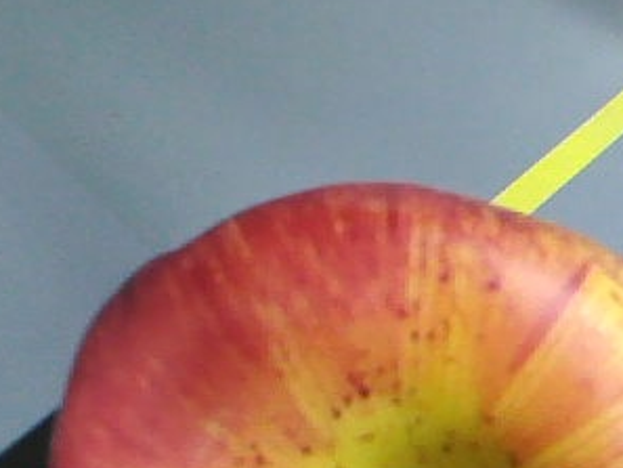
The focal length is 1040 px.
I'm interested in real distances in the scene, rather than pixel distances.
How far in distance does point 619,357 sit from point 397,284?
2.2cm

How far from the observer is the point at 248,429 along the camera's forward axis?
0.096 meters

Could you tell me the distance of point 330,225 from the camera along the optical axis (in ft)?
0.335

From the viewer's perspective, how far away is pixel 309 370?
9.6 cm

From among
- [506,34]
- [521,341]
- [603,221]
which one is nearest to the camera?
[521,341]

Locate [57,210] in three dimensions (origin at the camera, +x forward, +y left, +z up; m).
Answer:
(1.519, 0.357, 0.034)

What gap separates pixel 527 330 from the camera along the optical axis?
9.4 cm

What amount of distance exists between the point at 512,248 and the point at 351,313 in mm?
17

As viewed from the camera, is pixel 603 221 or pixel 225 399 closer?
pixel 225 399

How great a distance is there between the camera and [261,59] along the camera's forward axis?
65.18 inches

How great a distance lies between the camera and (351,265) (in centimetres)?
9.9

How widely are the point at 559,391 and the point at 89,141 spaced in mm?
1545

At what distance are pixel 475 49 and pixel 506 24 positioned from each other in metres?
0.079

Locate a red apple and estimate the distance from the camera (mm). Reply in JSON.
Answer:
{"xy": [391, 458], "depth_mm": 97}

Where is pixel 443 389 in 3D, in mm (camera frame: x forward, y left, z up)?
(95, -12, -14)

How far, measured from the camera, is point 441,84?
1.583 m

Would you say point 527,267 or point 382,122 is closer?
point 527,267

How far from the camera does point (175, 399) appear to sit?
0.097 meters
